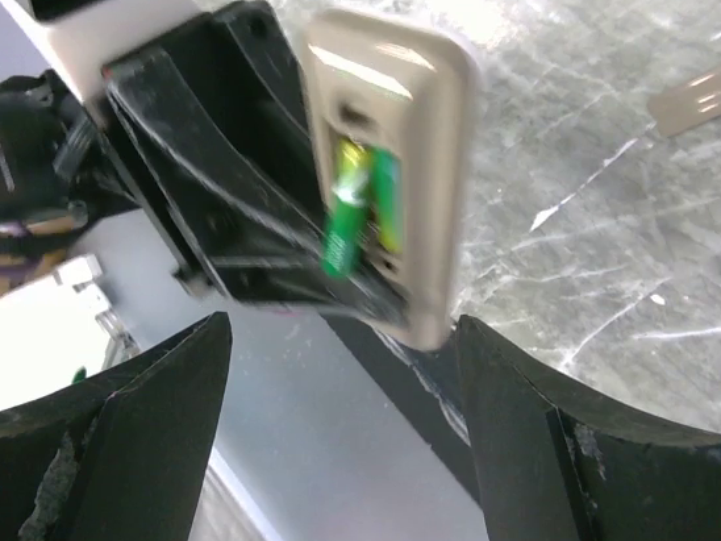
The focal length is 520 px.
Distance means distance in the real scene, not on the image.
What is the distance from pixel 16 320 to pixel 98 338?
212mm

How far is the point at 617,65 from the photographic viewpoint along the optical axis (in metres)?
0.292

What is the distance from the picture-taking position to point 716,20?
0.260 metres

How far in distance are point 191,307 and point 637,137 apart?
1.800 ft

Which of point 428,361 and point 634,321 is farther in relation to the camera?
point 428,361

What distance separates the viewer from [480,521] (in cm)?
48.6

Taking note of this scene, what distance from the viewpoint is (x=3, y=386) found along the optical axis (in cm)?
100.8

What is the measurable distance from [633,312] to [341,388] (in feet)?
0.981

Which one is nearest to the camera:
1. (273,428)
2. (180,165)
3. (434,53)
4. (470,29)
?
(434,53)

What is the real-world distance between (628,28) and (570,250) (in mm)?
138

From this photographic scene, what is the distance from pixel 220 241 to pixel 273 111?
54 millimetres

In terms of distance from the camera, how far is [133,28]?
178mm

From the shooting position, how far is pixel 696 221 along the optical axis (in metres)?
0.297

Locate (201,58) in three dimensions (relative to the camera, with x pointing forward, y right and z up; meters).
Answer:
(0.184, -0.057, 0.076)

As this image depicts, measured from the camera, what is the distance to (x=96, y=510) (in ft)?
0.252

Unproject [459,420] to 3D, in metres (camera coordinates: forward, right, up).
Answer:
(0.455, 0.087, -0.131)

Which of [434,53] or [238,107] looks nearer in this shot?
[434,53]

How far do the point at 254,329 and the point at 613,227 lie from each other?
1.324 ft

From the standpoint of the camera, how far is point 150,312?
0.747 m

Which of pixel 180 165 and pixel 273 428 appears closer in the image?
pixel 180 165

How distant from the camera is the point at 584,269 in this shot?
346 millimetres

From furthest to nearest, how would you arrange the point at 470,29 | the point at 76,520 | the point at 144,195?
the point at 470,29, the point at 144,195, the point at 76,520

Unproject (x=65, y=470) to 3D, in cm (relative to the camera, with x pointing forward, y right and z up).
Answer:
(6.8, -3.9, -2.7)
